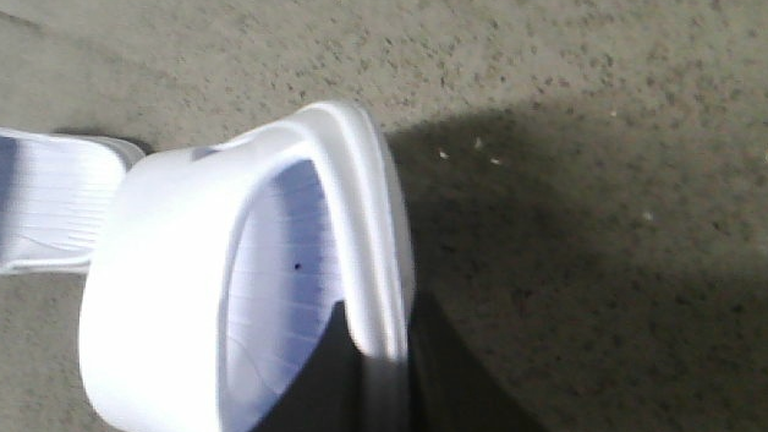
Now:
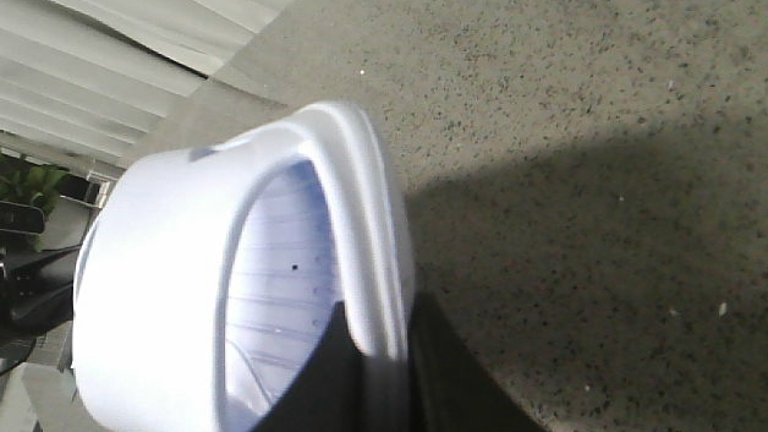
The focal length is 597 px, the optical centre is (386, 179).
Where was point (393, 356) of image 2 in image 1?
moved
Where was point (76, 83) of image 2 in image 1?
out of view
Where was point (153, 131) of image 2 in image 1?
out of view
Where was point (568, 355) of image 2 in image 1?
hidden
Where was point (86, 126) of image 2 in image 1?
out of view
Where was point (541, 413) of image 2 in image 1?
hidden
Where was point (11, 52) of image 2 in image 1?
out of view
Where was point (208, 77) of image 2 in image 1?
out of view
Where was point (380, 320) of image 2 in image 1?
moved
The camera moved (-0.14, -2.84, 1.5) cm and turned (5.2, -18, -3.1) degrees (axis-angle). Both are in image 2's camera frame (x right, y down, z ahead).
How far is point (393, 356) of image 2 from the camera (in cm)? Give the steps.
Match in image 1: it moved, so can't triangulate
Depth ~ 9.3 cm
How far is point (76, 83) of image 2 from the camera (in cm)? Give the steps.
Match in image 1: out of view, so can't triangulate
Depth ~ 110.0 cm
